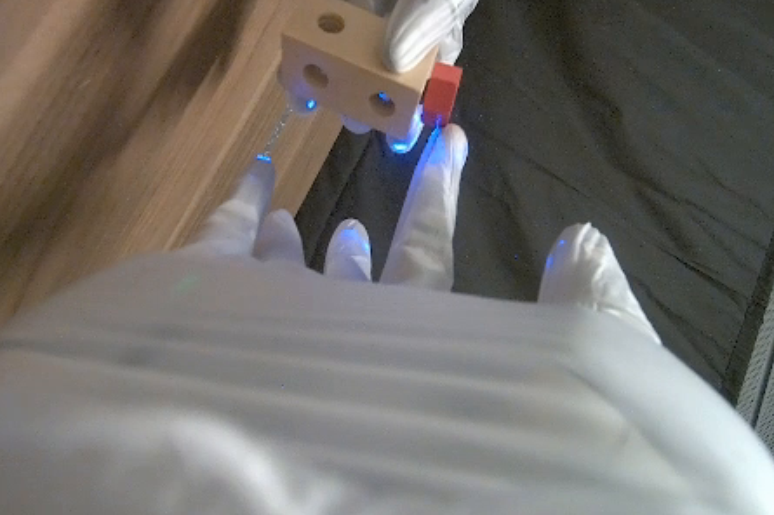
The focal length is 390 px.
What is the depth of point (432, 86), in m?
0.167
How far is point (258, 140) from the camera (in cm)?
37.7
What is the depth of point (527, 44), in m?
0.731
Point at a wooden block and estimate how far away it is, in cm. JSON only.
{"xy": [336, 73], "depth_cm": 16.1}
